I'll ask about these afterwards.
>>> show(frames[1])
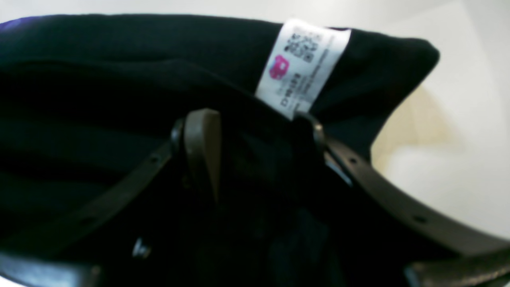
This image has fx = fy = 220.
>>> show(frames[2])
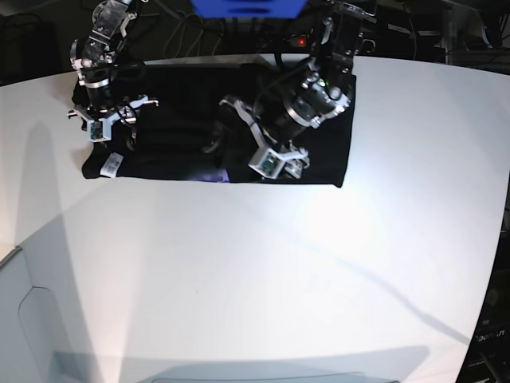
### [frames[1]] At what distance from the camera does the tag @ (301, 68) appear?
about 10.1 cm

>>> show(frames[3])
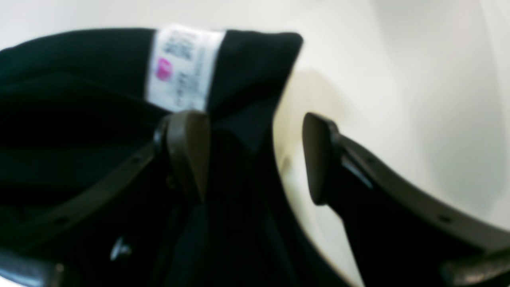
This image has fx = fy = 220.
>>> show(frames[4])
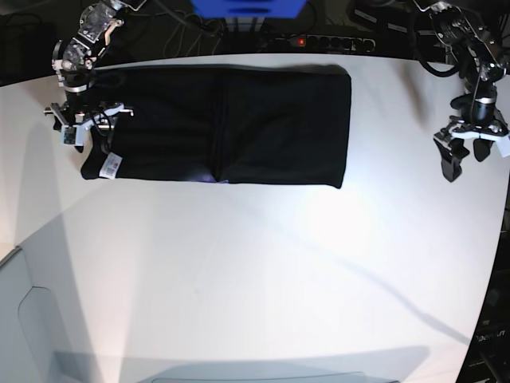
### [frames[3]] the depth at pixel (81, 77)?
about 10.4 cm

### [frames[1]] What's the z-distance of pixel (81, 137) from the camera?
about 11.2 cm

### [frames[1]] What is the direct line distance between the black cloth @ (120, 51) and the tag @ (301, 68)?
about 9.1 cm

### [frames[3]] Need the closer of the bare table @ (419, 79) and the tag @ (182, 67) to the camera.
the tag

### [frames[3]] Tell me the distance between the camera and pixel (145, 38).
about 10.8 cm

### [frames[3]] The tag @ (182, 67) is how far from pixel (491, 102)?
about 20.8 cm

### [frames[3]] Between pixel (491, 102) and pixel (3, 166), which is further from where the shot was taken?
pixel (491, 102)

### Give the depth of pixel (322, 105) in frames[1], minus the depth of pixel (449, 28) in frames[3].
-6.2 cm

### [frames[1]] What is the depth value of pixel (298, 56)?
about 9.9 cm

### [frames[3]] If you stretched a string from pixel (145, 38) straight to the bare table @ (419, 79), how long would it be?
about 17.6 cm

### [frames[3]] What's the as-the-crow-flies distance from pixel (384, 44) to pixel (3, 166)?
about 24.4 cm

